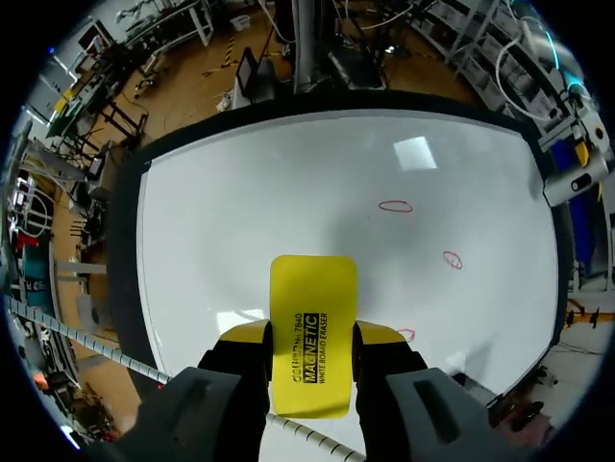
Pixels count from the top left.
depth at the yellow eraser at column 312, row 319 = 9.6 centimetres
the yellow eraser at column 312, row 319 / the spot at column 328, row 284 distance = 1.9 centimetres
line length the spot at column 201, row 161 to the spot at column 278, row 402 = 29.8 centimetres
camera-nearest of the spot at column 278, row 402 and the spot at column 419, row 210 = the spot at column 278, row 402
